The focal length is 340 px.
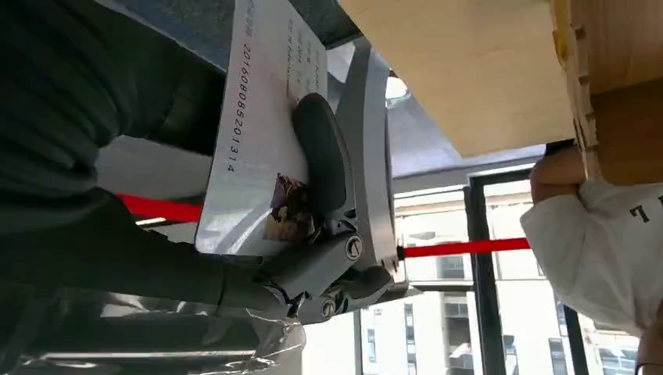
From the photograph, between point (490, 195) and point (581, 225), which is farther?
point (490, 195)

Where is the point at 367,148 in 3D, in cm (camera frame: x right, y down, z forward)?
(13.5, -15.6, 127.9)

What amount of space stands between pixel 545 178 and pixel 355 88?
30.57 inches

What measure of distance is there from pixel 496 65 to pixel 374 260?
91.5 centimetres

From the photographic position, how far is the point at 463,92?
0.36m

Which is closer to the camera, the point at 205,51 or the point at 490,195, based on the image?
the point at 205,51

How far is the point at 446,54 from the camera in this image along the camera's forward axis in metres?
0.30

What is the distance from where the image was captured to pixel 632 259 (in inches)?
23.49

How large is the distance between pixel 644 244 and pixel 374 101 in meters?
0.98

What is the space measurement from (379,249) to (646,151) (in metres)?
1.04

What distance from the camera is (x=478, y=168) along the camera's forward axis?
9.806ft

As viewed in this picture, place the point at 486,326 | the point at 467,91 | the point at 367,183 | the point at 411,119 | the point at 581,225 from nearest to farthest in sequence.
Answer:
the point at 467,91, the point at 581,225, the point at 367,183, the point at 411,119, the point at 486,326

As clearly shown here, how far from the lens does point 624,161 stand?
0.643ft

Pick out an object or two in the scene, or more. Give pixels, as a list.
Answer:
- white card (261,133)

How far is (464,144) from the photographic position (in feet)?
1.64

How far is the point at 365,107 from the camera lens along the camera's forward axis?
1.29 m

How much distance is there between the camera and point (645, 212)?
0.60 m

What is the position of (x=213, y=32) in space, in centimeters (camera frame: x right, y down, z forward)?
(-49.7, -65.9, 140.2)
